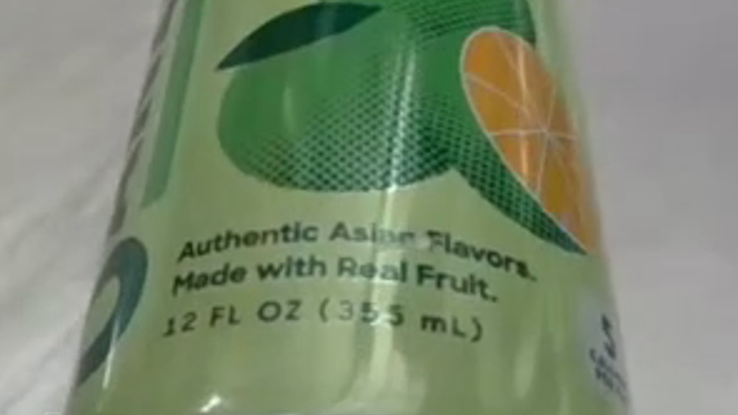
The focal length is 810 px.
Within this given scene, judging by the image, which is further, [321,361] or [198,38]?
[198,38]

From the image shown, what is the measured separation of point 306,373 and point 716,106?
183mm

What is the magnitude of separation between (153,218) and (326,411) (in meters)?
0.029

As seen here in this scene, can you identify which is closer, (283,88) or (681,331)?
(283,88)

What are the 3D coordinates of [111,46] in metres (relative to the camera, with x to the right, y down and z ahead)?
(-0.056, -0.035, 0.174)

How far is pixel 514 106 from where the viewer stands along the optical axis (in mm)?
87

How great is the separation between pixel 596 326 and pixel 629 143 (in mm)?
132

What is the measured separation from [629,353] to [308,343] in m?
0.118

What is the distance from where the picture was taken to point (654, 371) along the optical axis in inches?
6.61

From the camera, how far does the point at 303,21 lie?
8.7 cm

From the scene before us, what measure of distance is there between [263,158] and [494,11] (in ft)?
0.104

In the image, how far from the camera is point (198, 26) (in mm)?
94

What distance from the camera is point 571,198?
0.283 ft

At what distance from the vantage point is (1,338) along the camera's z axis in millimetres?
130

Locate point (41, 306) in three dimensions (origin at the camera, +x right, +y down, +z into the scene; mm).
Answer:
(-58, 17, 135)

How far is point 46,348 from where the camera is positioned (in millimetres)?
131

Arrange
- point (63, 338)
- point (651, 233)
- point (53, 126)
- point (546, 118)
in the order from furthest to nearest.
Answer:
point (651, 233) > point (53, 126) > point (63, 338) > point (546, 118)

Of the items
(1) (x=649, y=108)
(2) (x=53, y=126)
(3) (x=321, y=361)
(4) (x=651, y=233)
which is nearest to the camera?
(3) (x=321, y=361)

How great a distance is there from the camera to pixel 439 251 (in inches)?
2.91

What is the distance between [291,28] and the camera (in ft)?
0.284

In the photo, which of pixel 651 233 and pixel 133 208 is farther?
pixel 651 233

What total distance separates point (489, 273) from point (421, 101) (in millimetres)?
19

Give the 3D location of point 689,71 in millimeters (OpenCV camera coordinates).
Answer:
(79, -33, 226)
